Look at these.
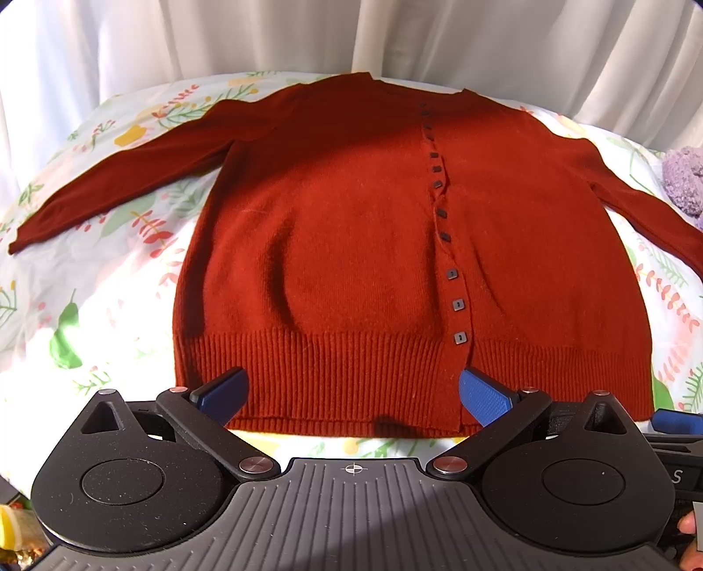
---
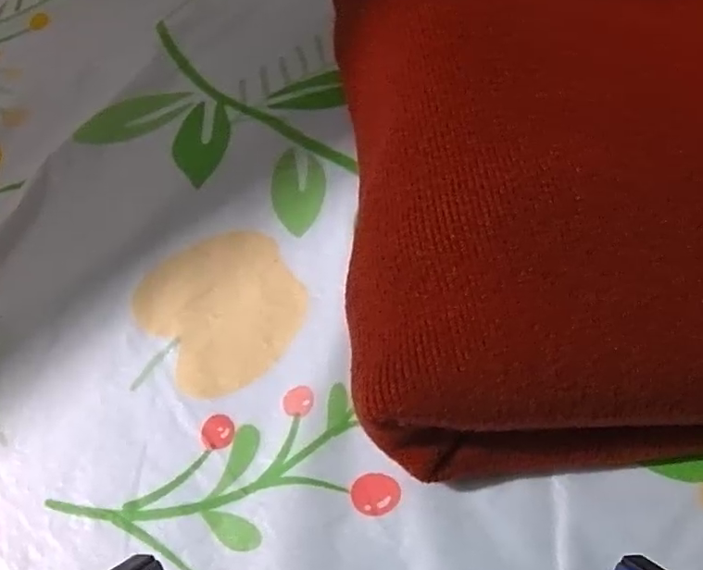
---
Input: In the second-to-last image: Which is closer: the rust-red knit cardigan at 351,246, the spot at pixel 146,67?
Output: The rust-red knit cardigan at 351,246.
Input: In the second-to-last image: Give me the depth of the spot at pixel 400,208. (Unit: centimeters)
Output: About 30.7 cm.
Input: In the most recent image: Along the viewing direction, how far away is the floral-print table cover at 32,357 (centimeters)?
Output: About 21.8 cm.
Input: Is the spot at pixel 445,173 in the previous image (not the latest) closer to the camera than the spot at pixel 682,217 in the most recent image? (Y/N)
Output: N.
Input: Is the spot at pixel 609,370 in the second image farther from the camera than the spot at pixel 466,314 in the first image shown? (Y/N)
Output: N.
